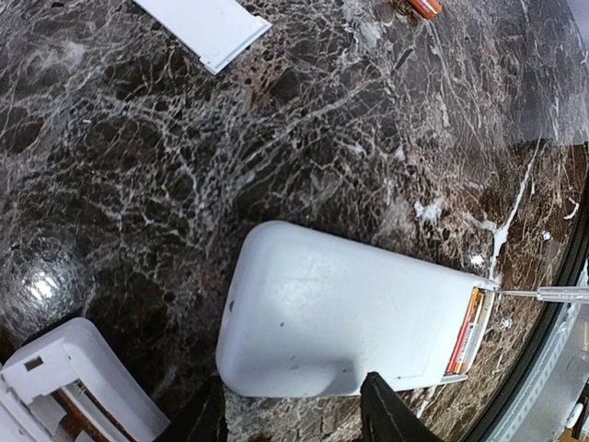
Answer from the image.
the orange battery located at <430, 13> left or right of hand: Right
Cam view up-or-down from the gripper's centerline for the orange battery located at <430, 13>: Up
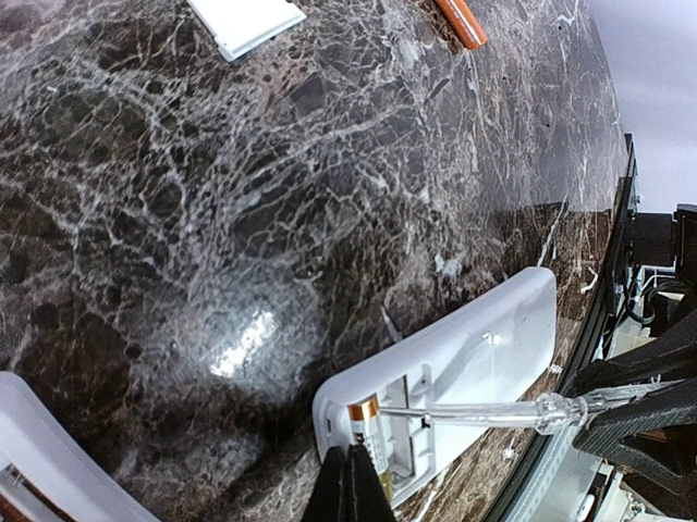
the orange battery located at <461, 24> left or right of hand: Right
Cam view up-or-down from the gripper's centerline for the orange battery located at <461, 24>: Up
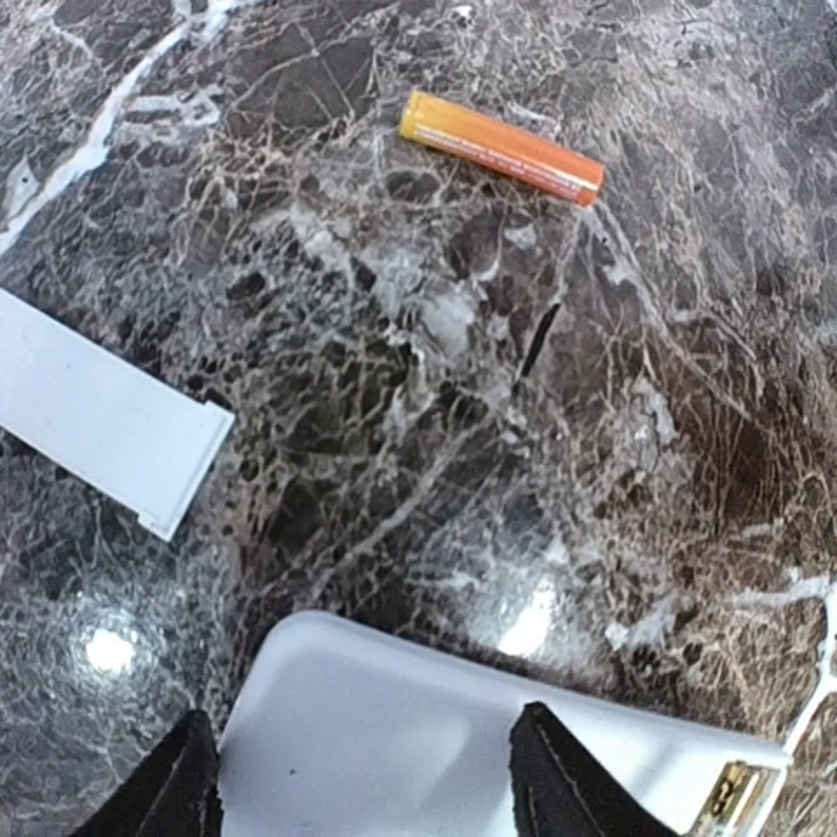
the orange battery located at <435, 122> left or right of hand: Right
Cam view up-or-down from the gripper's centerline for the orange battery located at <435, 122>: Up
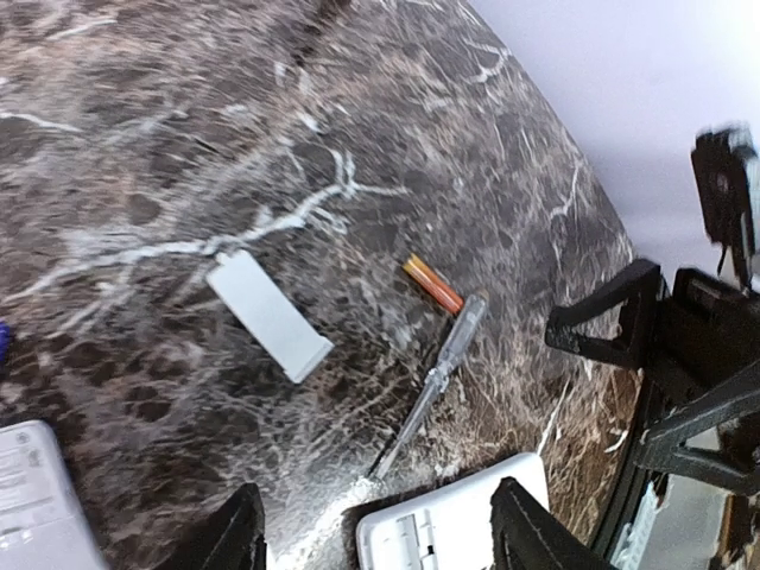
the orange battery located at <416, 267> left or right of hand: Right
